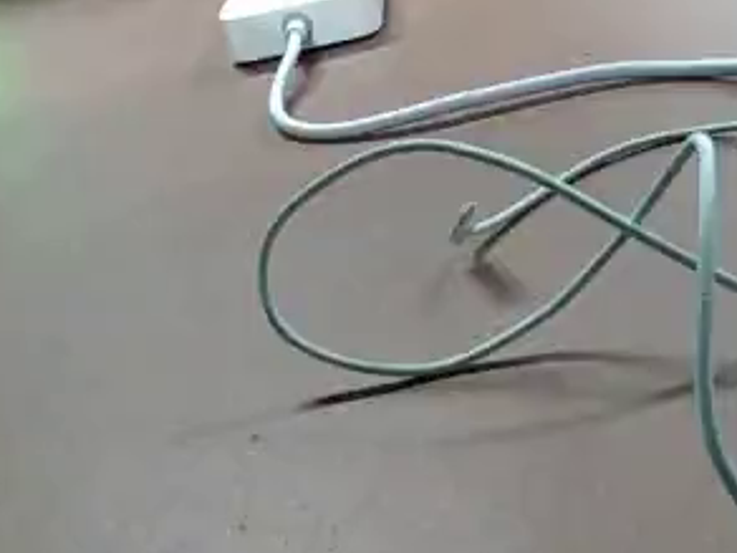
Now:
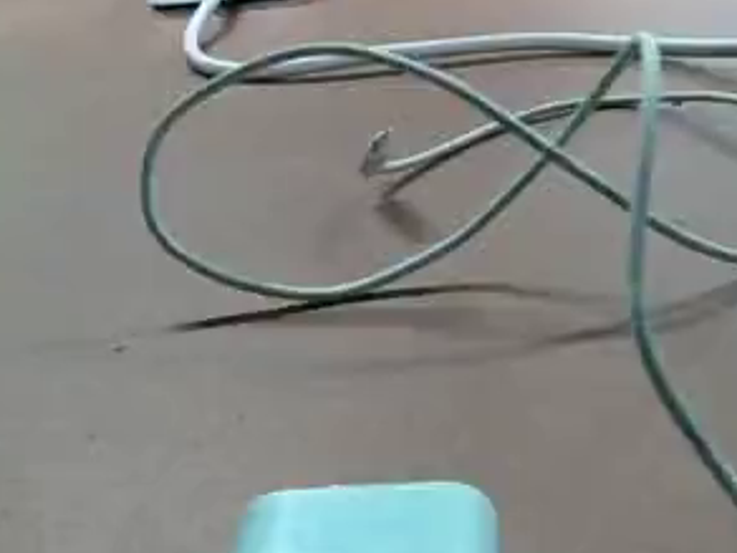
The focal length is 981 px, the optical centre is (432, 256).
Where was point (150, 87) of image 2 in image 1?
[243, 150]
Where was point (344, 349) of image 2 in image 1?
[454, 422]
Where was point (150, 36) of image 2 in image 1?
[235, 91]
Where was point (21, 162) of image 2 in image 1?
[140, 246]
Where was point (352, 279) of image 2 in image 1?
[455, 353]
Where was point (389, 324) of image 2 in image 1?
[495, 392]
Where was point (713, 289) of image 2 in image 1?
out of view
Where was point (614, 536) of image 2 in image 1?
out of view
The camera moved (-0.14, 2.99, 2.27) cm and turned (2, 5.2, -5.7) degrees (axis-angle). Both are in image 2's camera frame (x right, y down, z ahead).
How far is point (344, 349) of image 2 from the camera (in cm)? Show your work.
Same point in image 1: (454, 422)
Lens distortion: small
Without the rotation = (454, 422) rotated by (-2, -5.2, 5.7) degrees = (346, 455)
Disparity in y = 455 − 349 = 106 px
Pixels from centre = 455 − 256 = 199 px
Depth = (focal length × move down − pixels from centre × move ahead) ÷ disparity = (981 × 2.99 − 199 × 2.27) ÷ 106 = (2933.19 − 451.73) ÷ 106 = 2481.46 ÷ 106 = 23.4 cm
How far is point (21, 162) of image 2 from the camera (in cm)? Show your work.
Same point in image 1: (140, 246)
Lens distortion: small
Without the rotation = (140, 246) rotated by (-2, -5.2, 5.7) degrees = (41, 246)
Disparity in y = 246 − 162 = 84 px
Pixels from centre = 246 − 256 = -10 px
Depth = (focal length × move down − pixels from centre × move ahead) ÷ disparity = (981 × 2.99 − (-10) × 2.27) ÷ 84 = (2933.19 − (-22.7)) ÷ 84 = 2955.89 ÷ 84 = 35.2 cm
